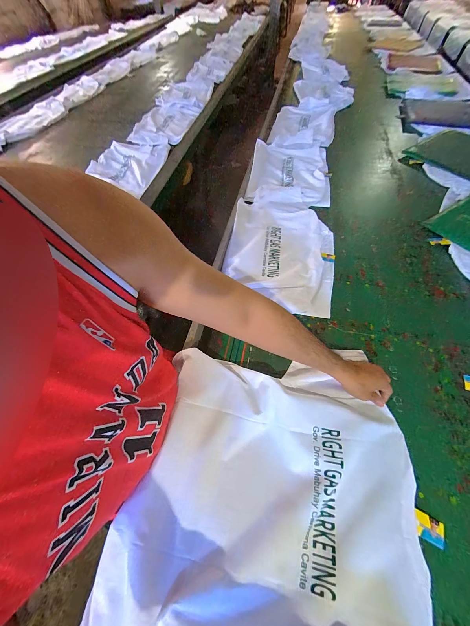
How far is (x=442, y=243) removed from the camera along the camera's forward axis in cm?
80.6

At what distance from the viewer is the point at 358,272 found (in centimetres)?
79.0

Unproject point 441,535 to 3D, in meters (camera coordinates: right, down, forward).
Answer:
(0.363, 0.392, 0.420)

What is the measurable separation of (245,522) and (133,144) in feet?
5.36

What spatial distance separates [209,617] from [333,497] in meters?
0.27

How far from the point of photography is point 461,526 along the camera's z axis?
1.444 ft

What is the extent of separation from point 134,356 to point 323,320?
538mm

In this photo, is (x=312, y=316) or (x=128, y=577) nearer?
(x=128, y=577)

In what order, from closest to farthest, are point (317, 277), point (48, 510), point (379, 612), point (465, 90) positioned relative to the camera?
point (48, 510), point (379, 612), point (317, 277), point (465, 90)

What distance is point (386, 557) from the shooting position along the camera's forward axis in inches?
15.63

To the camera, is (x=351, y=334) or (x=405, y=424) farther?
(x=351, y=334)

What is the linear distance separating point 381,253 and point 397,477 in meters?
0.66

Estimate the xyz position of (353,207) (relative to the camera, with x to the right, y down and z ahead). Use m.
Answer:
(0.486, -0.433, 0.975)

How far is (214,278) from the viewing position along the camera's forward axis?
0.35m

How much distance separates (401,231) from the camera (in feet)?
2.77

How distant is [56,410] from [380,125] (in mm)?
1854

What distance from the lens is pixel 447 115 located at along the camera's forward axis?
4.261 feet

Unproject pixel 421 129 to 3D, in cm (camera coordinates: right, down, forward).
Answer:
(99.0, -97.4, 126.8)

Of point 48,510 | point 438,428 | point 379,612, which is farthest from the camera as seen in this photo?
point 438,428

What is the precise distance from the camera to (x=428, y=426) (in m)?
0.53

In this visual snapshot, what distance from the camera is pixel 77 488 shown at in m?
0.23

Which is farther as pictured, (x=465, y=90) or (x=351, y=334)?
(x=465, y=90)

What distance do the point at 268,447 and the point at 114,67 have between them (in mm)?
2811
